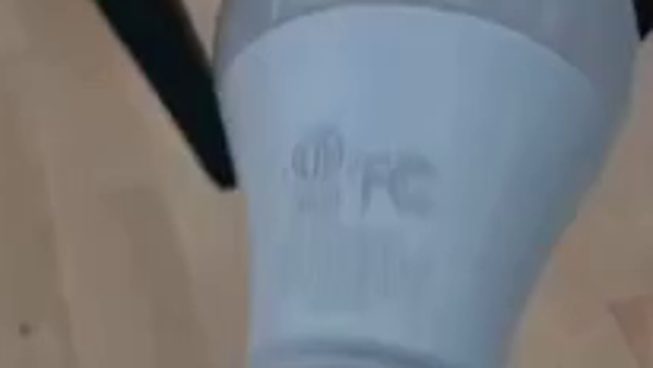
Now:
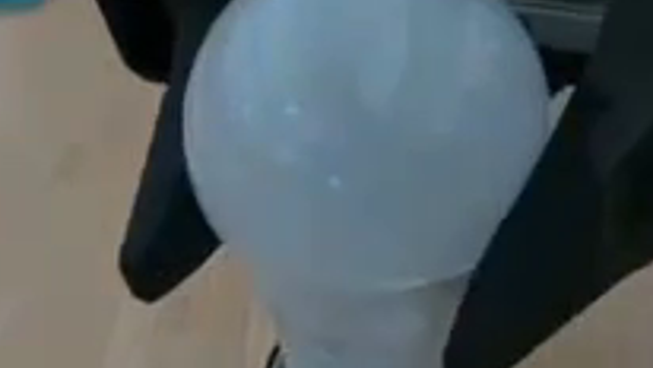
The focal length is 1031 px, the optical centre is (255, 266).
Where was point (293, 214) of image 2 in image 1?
moved
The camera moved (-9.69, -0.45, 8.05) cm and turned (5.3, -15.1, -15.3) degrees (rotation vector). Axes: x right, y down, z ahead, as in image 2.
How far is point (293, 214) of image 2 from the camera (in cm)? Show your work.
Match in image 1: it moved, so can't triangulate
Depth ≈ 14.9 cm
